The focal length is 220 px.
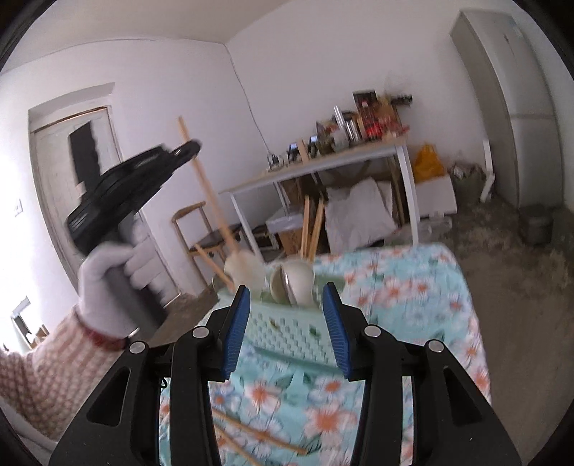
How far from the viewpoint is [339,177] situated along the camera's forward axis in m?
1.964

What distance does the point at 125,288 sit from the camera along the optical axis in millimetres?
154

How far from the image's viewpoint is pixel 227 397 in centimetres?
26.8

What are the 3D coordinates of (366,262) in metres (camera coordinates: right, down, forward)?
(0.176, 0.055, 0.452)

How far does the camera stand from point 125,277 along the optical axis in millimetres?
156

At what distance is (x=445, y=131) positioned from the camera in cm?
145.2

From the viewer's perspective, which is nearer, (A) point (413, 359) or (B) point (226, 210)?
(A) point (413, 359)

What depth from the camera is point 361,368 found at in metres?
0.062

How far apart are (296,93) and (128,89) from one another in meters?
1.762

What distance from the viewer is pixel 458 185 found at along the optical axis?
53.71 inches

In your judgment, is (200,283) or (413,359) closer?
(413,359)

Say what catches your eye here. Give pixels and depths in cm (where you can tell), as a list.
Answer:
- door (72, 172)
- floral tablecloth (413, 305): 30.5 cm
- mint green utensil basket (287, 328): 26.0 cm
- chopstick (208, 190)

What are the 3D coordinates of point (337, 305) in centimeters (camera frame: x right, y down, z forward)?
(2.6, 3.4, 10.3)

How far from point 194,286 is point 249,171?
137.4cm

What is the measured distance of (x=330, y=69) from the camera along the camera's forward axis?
68.76 inches

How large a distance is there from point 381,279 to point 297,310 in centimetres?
23.5

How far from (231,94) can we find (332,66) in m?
1.255

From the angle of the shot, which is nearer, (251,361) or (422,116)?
(251,361)
